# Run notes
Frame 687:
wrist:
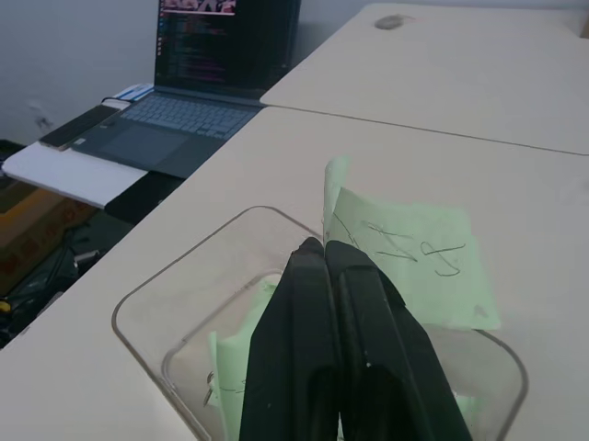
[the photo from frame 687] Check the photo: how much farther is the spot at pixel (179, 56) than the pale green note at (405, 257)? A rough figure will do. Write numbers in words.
seventy-one centimetres

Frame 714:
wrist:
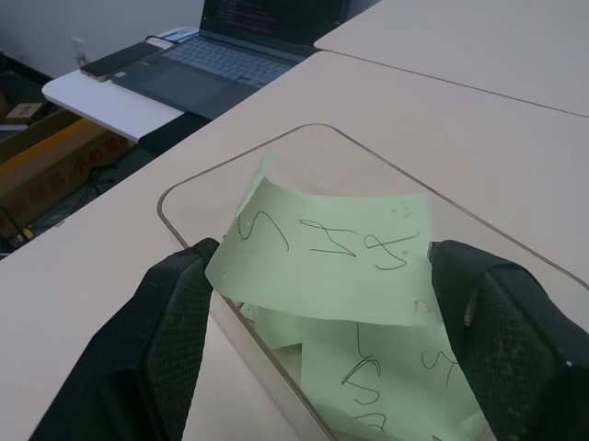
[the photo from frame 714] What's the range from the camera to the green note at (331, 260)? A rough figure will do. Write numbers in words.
twelve centimetres

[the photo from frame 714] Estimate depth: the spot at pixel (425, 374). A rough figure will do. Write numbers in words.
thirteen centimetres

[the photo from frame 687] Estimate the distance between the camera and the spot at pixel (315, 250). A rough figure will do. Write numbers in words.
ten centimetres

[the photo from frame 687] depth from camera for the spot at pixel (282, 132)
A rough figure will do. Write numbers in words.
thirty-nine centimetres

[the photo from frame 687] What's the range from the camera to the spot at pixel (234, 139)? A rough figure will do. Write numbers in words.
thirty-nine centimetres

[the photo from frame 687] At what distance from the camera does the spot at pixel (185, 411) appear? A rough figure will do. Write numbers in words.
seventeen centimetres

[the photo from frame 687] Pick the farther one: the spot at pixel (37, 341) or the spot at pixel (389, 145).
the spot at pixel (389, 145)

